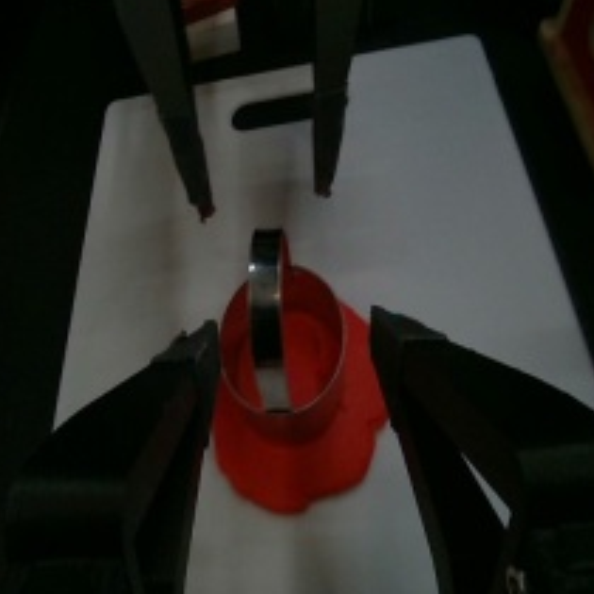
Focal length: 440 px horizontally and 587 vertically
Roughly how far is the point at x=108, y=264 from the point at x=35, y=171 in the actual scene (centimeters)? ~11 cm
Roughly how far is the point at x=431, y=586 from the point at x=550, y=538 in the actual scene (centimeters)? ~13 cm
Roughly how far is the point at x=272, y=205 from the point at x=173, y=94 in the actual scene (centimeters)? ~12 cm
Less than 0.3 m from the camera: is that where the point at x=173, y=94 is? yes
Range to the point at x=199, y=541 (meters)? ~0.20 m
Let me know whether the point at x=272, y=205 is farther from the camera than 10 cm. yes
